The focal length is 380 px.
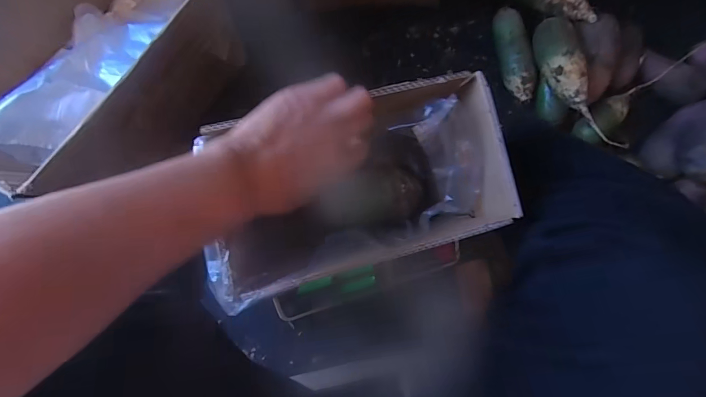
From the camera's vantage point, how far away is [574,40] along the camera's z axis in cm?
65.4

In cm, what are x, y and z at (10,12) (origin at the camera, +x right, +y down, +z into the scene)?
(-43.8, -23.7, 46.0)

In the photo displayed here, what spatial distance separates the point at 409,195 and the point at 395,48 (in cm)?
36.3

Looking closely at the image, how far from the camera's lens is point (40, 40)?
504mm

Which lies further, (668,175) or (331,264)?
(668,175)

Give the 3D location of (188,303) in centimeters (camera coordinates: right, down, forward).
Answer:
(-15.8, 10.0, 35.9)

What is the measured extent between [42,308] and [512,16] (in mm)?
782

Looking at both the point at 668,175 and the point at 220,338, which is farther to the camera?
the point at 668,175

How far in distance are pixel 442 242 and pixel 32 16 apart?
1.974 ft

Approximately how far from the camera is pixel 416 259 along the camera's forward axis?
686 millimetres

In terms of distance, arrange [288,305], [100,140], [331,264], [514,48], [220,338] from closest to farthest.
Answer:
[331,264], [220,338], [100,140], [288,305], [514,48]

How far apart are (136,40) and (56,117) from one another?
0.450 ft

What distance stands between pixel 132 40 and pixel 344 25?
13.90 inches

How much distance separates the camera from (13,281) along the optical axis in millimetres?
158

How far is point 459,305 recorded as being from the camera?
67.1 centimetres

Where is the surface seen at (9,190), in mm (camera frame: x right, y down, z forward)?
(-371, -8, 394)

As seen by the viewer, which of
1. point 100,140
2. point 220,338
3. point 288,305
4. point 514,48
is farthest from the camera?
point 514,48

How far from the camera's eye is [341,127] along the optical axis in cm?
27.7

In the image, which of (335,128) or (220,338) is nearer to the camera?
(335,128)

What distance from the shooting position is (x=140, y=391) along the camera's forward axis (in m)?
0.307

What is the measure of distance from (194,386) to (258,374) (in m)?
0.066

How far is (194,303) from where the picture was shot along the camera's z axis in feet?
1.201

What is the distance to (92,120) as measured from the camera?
0.421 m
